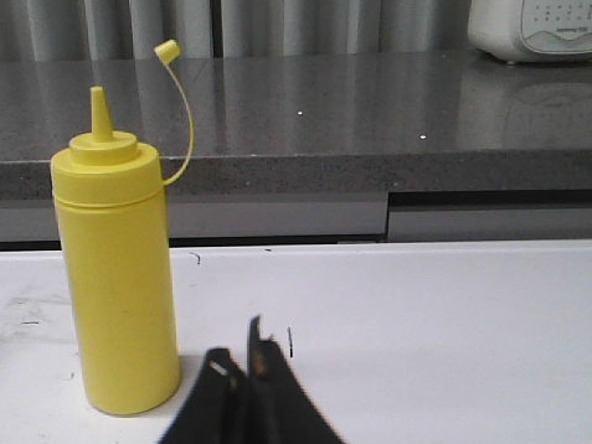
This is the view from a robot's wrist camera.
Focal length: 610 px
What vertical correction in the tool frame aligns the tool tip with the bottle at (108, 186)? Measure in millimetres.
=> 24 millimetres down
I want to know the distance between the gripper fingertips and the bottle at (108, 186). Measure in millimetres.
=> 226 millimetres
